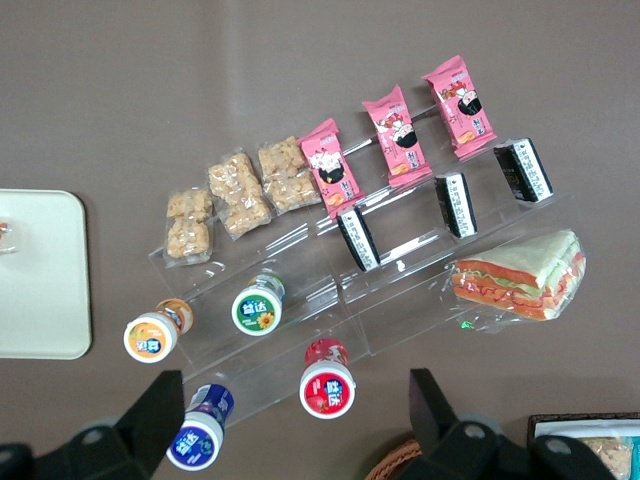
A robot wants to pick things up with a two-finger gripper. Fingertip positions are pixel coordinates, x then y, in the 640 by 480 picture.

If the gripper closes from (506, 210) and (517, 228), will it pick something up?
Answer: No

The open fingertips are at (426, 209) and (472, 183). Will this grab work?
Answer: Yes

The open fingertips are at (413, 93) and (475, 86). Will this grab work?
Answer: Yes

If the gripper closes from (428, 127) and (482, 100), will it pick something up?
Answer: Yes

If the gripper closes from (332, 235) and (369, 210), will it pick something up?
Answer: Yes

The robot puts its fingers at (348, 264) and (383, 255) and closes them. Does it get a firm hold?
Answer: Yes

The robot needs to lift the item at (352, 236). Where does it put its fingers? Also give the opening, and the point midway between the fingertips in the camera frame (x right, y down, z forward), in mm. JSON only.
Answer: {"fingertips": [[338, 246], [376, 229]], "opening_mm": 51, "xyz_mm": [41, -3, 477]}

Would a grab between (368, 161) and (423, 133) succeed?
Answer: Yes

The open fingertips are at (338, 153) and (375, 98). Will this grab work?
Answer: No

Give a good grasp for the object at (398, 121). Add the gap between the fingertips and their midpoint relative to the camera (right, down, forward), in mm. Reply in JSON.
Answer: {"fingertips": [[370, 152], [417, 131]], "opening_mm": 70, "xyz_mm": [97, -137, 536]}

